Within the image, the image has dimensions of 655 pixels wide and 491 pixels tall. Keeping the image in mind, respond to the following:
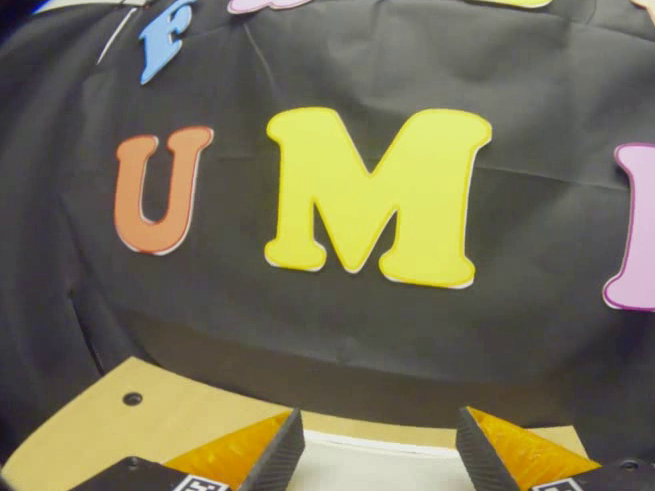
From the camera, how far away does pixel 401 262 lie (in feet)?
1.581

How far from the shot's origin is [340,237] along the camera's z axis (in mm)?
510

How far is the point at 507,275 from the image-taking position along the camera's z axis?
0.421m

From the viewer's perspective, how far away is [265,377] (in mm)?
622

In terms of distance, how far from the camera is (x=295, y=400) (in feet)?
2.051

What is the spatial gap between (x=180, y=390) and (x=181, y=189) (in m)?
0.527

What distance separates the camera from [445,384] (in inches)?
19.11

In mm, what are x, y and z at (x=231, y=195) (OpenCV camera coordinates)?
(-177, -105, 565)

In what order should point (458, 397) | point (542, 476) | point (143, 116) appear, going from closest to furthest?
point (542, 476)
point (458, 397)
point (143, 116)

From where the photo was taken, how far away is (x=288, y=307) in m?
0.566

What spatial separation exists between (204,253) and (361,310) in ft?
1.076

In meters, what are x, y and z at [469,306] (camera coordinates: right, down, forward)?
(0.217, 0.105, 0.452)

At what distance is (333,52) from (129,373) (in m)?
0.968

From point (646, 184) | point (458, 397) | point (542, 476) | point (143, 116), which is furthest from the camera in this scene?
point (143, 116)

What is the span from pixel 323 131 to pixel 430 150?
172 mm

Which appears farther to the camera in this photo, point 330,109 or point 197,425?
point 197,425

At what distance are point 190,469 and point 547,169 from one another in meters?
0.520

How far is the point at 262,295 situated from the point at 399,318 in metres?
0.251

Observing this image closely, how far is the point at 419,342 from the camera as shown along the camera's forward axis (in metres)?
0.492

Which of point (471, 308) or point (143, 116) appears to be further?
point (143, 116)

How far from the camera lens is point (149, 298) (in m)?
0.676

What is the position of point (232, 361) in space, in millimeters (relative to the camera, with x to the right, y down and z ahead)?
(-215, 274, 634)

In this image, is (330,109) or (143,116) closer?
(330,109)
